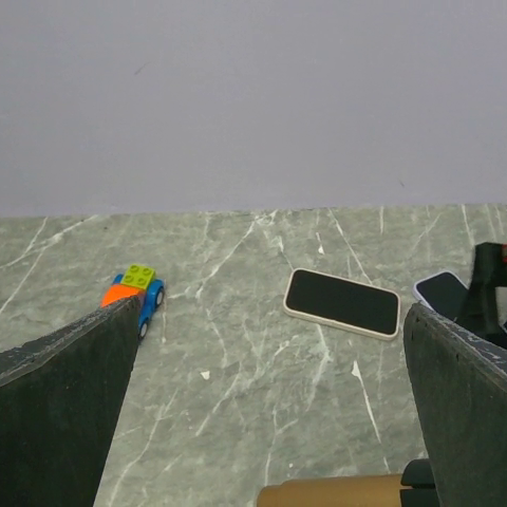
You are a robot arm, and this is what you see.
To be in line with the beige case at pixel 311,317, the fingertips should slide 3.2 cm to the right.
